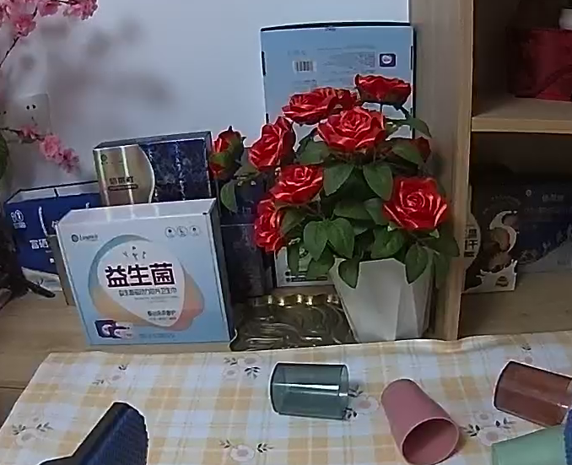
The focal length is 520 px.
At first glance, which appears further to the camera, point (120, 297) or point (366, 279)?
point (120, 297)

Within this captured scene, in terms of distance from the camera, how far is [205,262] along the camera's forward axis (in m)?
0.79

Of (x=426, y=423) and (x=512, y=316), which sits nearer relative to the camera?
(x=426, y=423)

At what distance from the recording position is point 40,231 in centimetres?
100.1

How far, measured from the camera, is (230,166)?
0.74m

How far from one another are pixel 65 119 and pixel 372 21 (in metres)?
0.64

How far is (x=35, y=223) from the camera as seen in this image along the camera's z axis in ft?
3.26

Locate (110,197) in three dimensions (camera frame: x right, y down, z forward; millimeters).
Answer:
(-306, -63, 871)

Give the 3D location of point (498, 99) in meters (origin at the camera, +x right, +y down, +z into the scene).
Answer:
(0.328, -0.214, 0.751)

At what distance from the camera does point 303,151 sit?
2.018 feet

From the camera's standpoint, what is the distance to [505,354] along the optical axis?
2.232 feet

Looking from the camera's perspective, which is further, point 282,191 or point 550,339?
point 550,339

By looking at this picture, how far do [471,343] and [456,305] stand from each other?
0.07m

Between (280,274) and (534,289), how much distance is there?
488 millimetres

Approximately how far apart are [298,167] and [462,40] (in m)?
0.25

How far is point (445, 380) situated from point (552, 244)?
45.3 centimetres

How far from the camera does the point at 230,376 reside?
0.71 m

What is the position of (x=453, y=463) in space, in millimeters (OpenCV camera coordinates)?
(183, 260, 520)

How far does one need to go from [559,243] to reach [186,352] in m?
0.74

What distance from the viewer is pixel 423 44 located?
0.76 m

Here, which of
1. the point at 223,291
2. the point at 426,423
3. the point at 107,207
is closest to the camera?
the point at 426,423

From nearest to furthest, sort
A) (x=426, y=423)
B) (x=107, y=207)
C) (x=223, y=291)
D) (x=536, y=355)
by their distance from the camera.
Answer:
(x=426, y=423), (x=536, y=355), (x=223, y=291), (x=107, y=207)

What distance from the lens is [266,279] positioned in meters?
0.97
